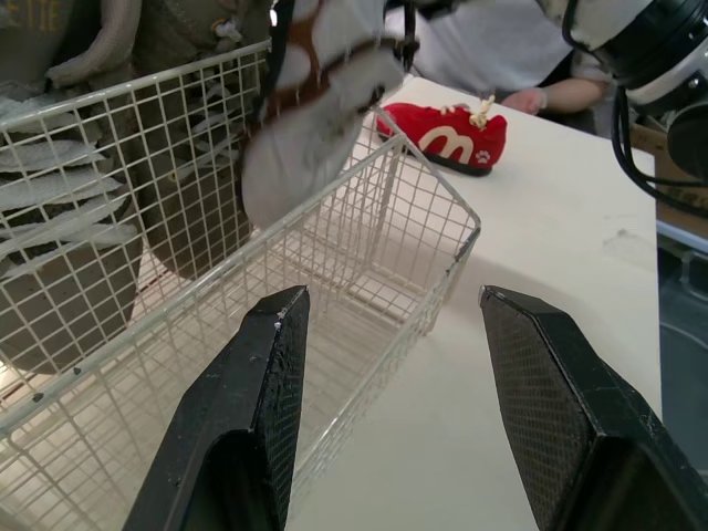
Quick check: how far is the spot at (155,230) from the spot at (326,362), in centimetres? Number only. 14.3
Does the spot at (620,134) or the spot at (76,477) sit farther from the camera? spot at (620,134)
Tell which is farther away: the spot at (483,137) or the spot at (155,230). spot at (483,137)
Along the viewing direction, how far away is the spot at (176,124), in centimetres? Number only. 21.7
